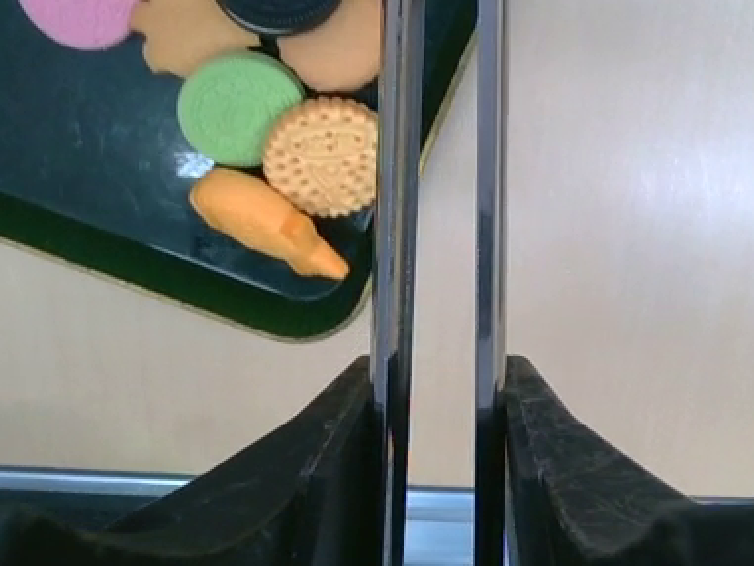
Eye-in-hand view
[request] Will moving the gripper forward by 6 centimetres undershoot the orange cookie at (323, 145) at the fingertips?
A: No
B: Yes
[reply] B: Yes
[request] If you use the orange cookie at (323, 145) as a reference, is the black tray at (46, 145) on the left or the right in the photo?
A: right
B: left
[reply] B: left
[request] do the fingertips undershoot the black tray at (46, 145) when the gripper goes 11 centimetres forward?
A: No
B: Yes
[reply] B: Yes
